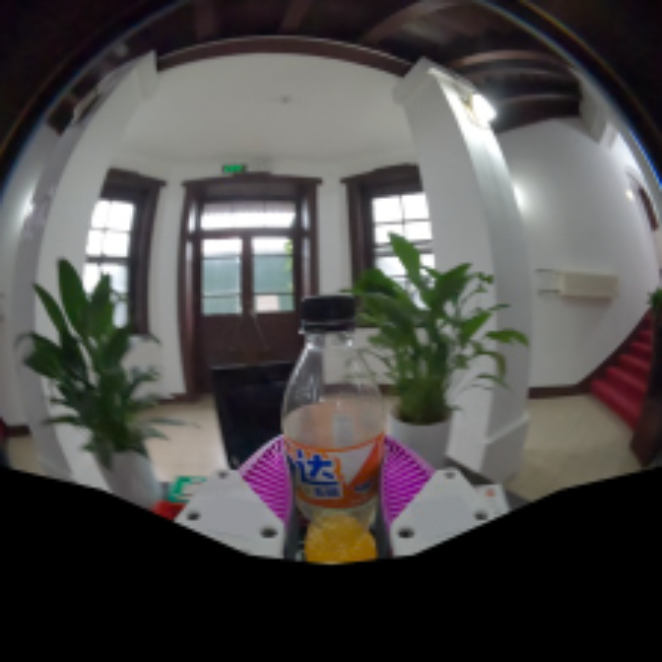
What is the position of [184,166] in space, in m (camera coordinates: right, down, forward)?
(-2.148, -2.361, 2.697)

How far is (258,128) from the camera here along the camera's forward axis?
7.626 feet

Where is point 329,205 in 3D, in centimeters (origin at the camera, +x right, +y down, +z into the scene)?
(-4.7, -186.6, 357.3)

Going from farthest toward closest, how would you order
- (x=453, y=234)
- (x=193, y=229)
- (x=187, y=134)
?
(x=193, y=229) > (x=187, y=134) > (x=453, y=234)

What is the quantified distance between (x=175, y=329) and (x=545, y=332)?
15.011ft

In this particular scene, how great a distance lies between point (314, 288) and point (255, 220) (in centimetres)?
140.5

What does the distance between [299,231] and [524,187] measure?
10.791ft

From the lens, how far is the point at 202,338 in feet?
10.915

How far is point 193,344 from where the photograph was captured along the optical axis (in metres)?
3.182

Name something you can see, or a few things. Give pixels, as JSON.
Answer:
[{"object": "clear plastic bottle", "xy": [338, 430]}]

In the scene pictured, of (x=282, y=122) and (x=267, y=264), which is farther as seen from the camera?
(x=267, y=264)

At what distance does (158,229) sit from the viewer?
8.742 ft

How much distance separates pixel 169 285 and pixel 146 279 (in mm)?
354

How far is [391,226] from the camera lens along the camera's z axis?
137.06 inches

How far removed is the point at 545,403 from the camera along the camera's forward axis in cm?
219.1

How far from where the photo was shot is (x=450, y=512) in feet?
0.209

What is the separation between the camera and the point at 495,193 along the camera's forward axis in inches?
46.14

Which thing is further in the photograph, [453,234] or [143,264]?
[143,264]
